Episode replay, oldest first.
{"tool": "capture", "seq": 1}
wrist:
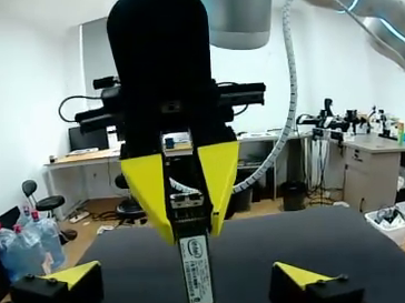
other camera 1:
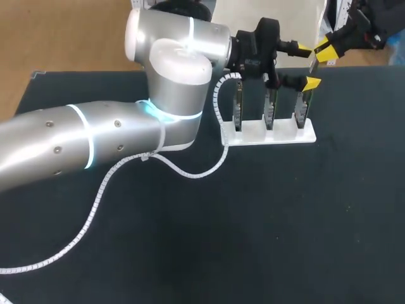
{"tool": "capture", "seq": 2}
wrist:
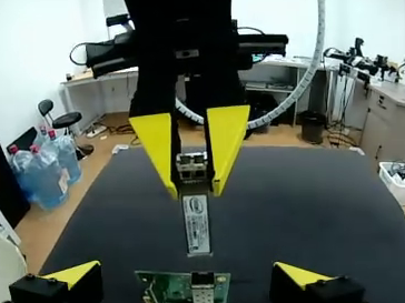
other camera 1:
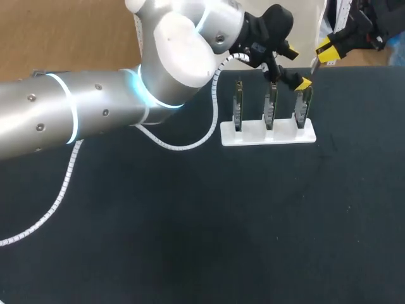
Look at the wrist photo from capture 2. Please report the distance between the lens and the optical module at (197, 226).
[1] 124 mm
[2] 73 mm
1
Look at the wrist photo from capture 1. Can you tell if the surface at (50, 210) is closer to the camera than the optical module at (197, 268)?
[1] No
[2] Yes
1
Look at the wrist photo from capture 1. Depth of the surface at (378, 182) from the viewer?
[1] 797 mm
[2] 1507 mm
2
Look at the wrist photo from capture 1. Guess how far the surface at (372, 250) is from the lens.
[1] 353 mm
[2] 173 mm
1
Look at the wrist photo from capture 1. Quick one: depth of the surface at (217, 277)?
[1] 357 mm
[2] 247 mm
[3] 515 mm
1
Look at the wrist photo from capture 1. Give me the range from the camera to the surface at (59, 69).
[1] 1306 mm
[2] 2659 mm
2
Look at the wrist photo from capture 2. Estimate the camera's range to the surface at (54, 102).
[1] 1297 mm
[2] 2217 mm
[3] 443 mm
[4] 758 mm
2
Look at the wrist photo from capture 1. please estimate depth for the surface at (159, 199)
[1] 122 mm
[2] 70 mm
1
